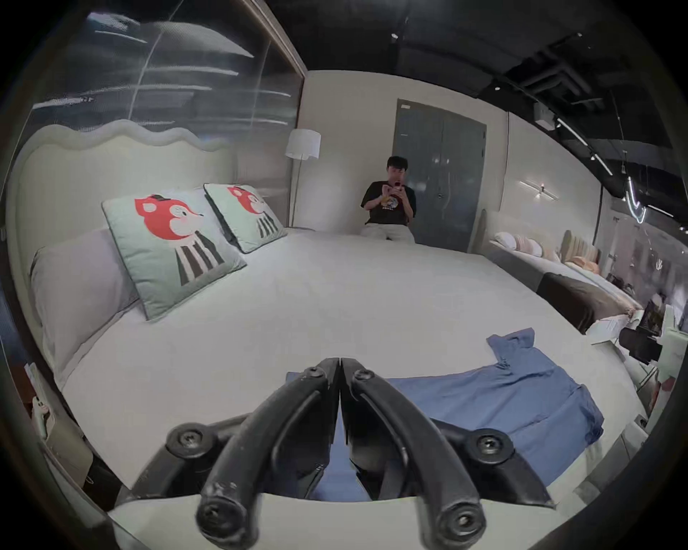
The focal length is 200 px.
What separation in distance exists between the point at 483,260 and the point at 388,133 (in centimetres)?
221.7

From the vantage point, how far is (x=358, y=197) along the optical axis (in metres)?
2.722

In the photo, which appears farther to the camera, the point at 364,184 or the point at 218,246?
the point at 364,184

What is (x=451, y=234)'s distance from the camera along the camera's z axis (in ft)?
9.375

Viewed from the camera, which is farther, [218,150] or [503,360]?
[218,150]

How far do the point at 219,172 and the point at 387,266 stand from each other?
1.251 m

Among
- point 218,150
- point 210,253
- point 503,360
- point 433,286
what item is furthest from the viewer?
point 218,150

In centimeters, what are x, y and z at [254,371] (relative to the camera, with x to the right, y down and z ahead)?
(-15.8, 17.0, 31.0)

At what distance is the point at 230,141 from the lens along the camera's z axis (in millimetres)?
1161

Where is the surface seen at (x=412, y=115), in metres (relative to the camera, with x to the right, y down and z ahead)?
(0.978, -2.285, 2.227)

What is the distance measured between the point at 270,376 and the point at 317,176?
9.287 ft

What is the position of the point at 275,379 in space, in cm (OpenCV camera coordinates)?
(-11.7, 17.7, 30.3)

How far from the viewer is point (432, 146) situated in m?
2.387

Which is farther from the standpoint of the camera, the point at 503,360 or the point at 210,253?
the point at 210,253

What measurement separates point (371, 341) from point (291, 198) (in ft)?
8.990

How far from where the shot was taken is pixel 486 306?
61.5 cm

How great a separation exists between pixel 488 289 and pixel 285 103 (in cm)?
286.4

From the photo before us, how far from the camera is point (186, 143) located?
753 mm

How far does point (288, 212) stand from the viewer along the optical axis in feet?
8.859

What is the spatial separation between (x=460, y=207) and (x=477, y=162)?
0.800 meters

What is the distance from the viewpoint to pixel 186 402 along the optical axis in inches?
8.47

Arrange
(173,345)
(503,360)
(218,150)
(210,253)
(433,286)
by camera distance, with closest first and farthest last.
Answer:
(173,345) → (503,360) → (210,253) → (433,286) → (218,150)

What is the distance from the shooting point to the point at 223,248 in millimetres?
608
